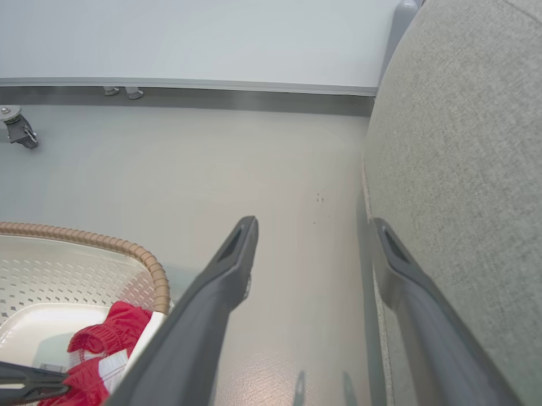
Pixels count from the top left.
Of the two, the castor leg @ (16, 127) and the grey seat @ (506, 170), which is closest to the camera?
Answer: grey seat
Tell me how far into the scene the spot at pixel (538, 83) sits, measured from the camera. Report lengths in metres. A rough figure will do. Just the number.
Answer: 0.11
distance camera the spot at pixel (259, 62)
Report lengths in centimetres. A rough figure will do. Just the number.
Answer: 56
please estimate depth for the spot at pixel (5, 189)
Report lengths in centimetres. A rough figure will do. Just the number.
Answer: 54
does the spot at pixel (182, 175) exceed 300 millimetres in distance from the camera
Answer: yes
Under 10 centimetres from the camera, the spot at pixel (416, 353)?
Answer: yes
